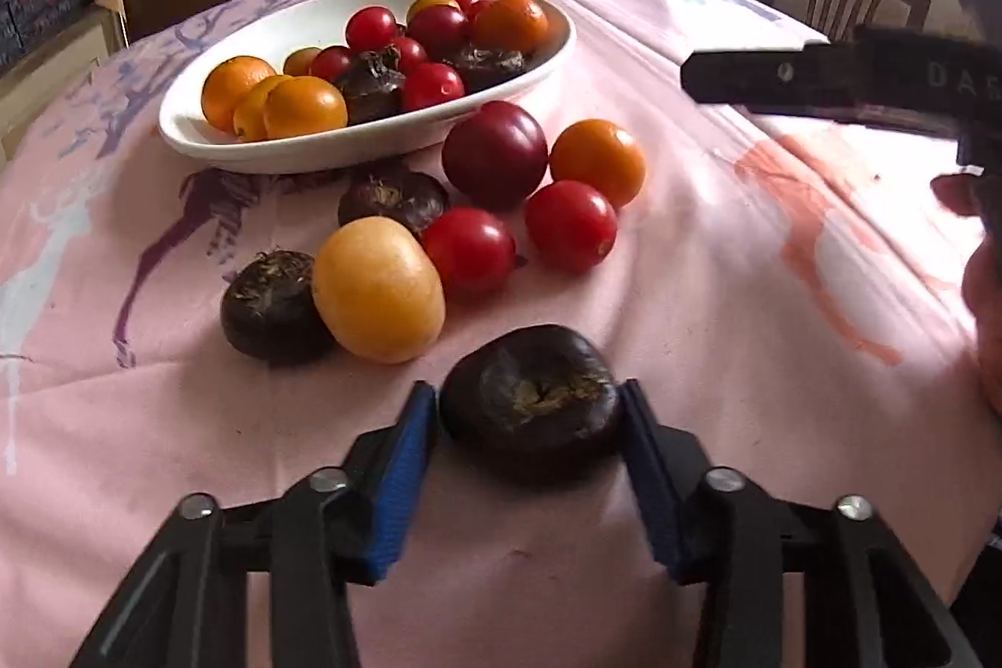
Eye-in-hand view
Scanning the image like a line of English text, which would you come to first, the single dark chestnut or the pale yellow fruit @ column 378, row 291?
the pale yellow fruit
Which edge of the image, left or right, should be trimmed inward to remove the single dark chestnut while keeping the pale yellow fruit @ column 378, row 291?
right
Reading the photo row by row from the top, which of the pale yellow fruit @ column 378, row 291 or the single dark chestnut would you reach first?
the pale yellow fruit
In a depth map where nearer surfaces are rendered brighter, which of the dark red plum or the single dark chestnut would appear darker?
the dark red plum
